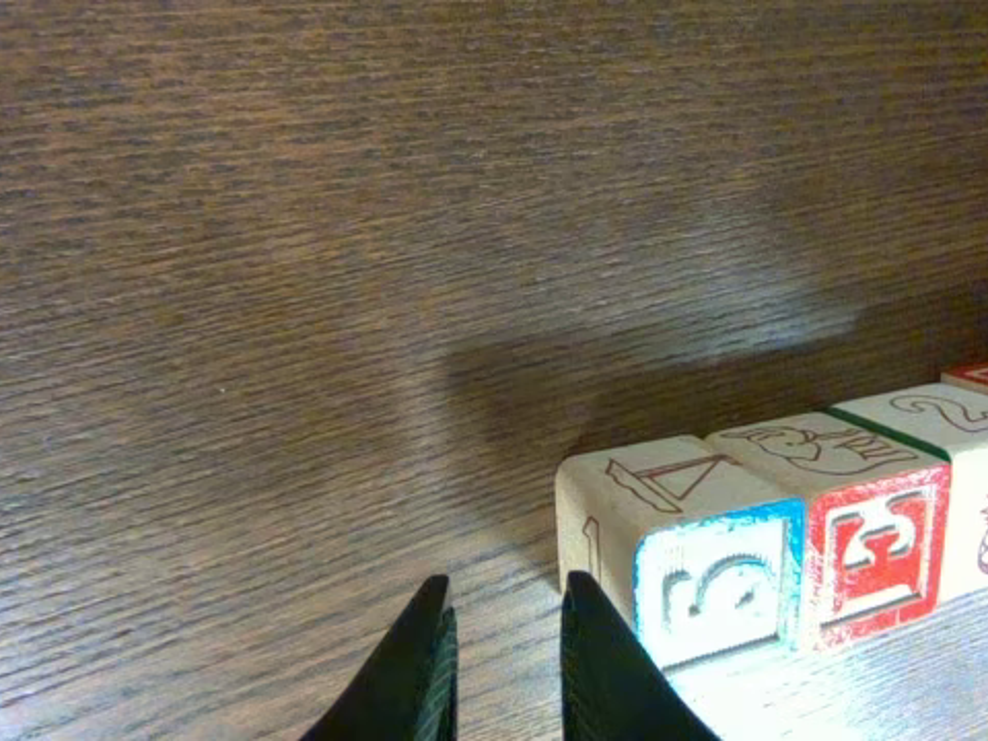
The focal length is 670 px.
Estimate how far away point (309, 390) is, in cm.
10.6
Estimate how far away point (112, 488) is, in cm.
10.0
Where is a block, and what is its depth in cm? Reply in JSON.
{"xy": [867, 482], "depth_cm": 10.7}
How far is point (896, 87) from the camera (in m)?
0.128
